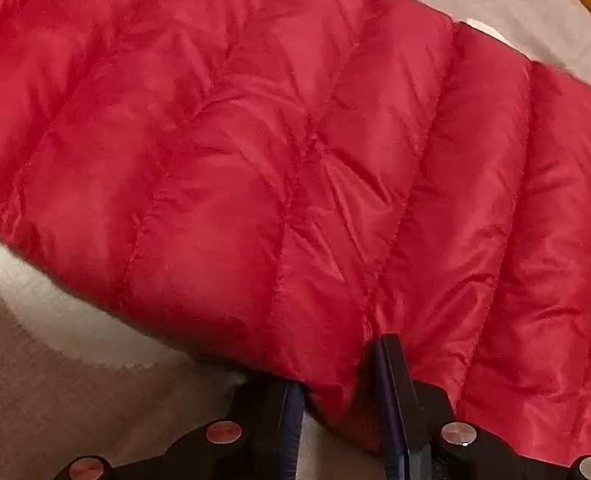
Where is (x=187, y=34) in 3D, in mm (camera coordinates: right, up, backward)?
(-30, 55, -112)

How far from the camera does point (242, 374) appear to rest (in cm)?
10.2

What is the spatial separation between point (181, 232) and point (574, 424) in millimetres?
117

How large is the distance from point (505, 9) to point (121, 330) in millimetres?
399

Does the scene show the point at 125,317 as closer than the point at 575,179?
Yes

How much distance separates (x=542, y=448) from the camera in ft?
0.323

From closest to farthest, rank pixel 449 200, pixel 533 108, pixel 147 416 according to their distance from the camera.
pixel 147 416, pixel 449 200, pixel 533 108

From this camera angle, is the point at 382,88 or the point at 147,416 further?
the point at 382,88

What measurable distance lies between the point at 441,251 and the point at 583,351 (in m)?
0.055

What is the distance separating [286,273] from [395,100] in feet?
0.194

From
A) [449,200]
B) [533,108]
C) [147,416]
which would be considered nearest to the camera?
[147,416]

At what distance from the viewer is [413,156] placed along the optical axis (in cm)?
12.1

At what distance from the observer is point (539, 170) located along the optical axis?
0.129m

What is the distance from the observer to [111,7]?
4.23 inches

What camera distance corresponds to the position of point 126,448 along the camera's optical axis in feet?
0.283

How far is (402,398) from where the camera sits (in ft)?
0.279

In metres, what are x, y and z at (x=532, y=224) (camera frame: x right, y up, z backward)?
(0.069, 0.004, -0.121)

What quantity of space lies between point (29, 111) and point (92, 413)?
2.75 inches

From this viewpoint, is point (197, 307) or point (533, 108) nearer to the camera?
point (197, 307)

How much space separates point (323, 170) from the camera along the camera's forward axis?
0.370 ft

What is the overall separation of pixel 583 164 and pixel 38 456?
18.1cm

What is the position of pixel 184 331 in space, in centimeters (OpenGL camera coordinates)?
(-2.4, -1.9, -9.4)

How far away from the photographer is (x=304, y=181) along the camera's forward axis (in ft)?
0.367
